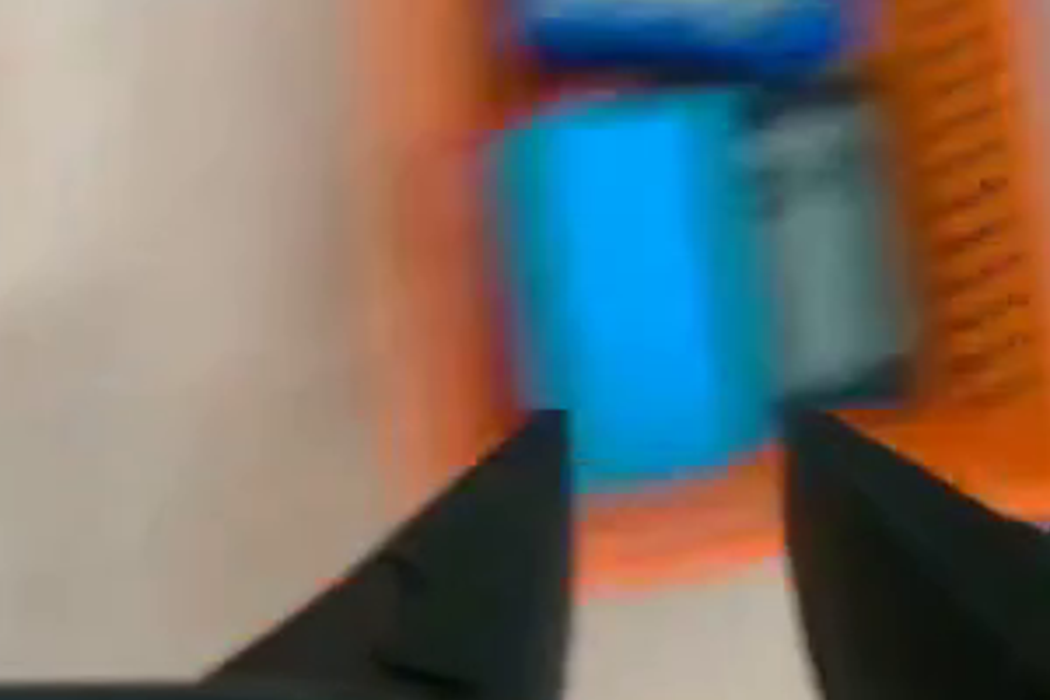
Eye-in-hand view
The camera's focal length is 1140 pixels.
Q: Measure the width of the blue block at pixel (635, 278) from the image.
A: Somewhere near 4.3 centimetres.
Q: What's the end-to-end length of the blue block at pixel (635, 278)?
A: Around 6.3 centimetres long.
